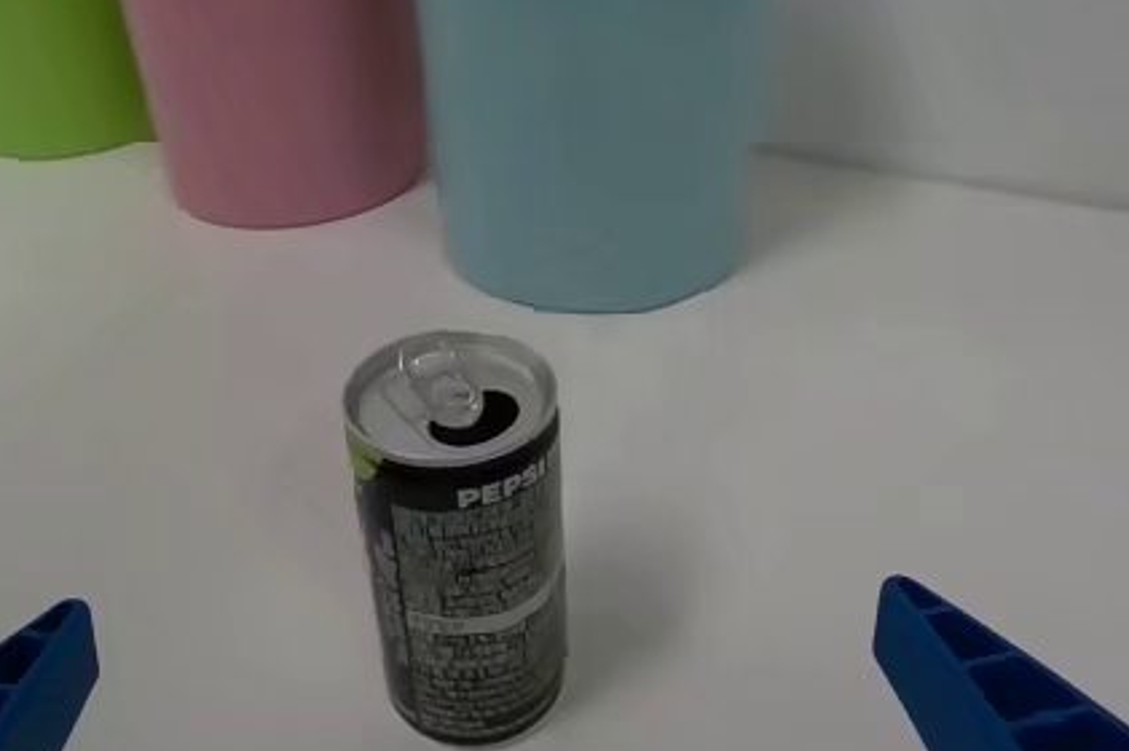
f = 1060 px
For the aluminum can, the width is 4.9 cm.
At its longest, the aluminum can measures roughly 11.3 cm.
